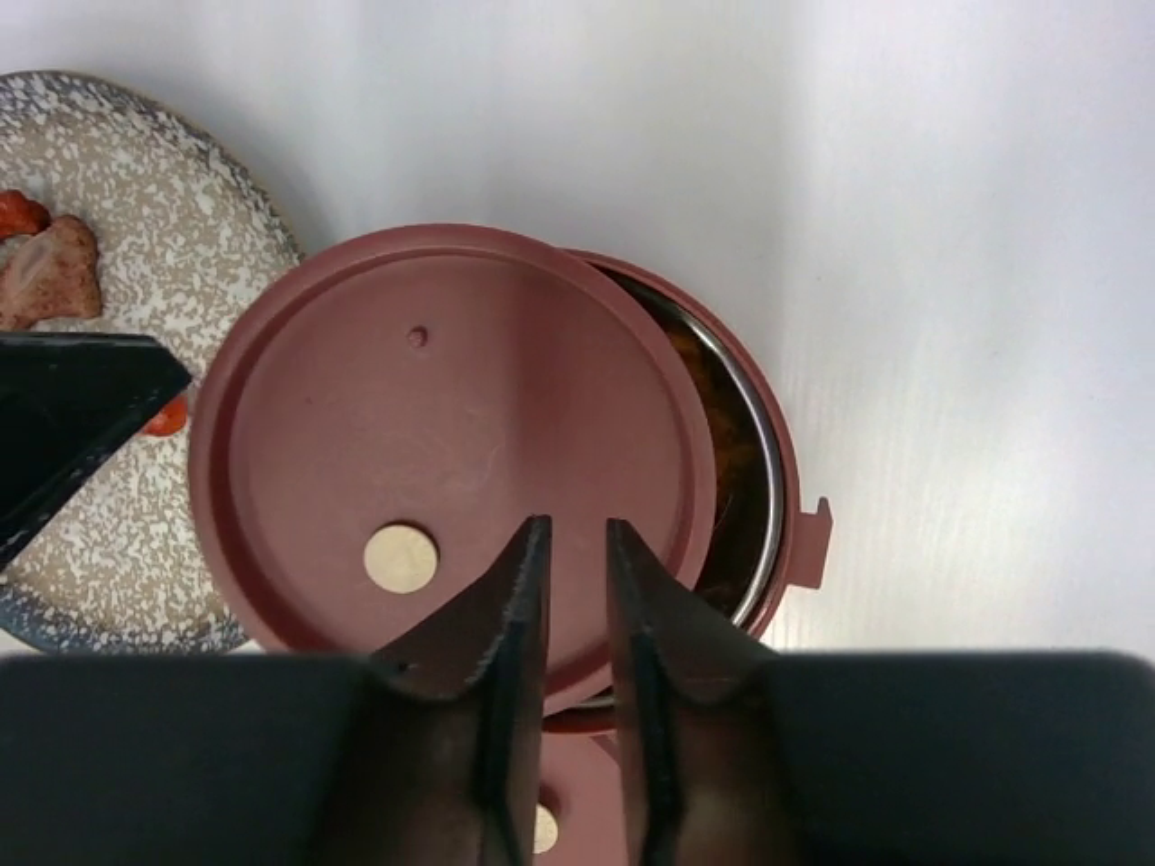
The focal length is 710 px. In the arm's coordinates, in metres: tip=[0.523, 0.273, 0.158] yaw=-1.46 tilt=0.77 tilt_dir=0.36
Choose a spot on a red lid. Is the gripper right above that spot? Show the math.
Red lid: pixel (455, 383)
Spot straight below the gripper: (614, 492)
Error right in the image: about -0.042 m
Error up in the image: about 0.029 m
Image right, in the arm's axes = (cos(yaw), sin(yaw)) = (cos(-1.46), sin(-1.46)) = (0.111, -0.994)
Image up, in the arm's axes = (-sin(yaw), cos(yaw)) = (0.994, 0.111)
Move = error right * image right + error up * image up = -0.042 * (0.111, -0.994) + 0.029 * (0.994, 0.111) = (0.024, 0.045) m
Goal = tip + move = (0.523, 0.273) + (0.024, 0.045) = (0.547, 0.318) m
Distance to move = sqrt(0.024^2 + 0.045^2) = 0.051 m
Lined up (within 0.02 m)? 0.051 >= 0.02, so no
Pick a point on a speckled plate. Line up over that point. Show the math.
Speckled plate: pixel (194, 239)
Spot straight below the gripper: (614, 492)
Error right in the image: about -0.204 m
Error up in the image: about 0.087 m
Image right, in the arm's axes = (cos(yaw), sin(yaw)) = (cos(-1.46), sin(-1.46)) = (0.111, -0.994)
Image up, in the arm's axes = (-sin(yaw), cos(yaw)) = (0.994, 0.111)
Move = error right * image right + error up * image up = -0.204 * (0.111, -0.994) + 0.087 * (0.994, 0.111) = (0.064, 0.212) m
Goal = tip + move = (0.523, 0.273) + (0.064, 0.212) = (0.587, 0.485) m
Distance to move = sqrt(0.064^2 + 0.212^2) = 0.221 m
Already lined up (within 0.02 m)? 0.221 >= 0.02, so no
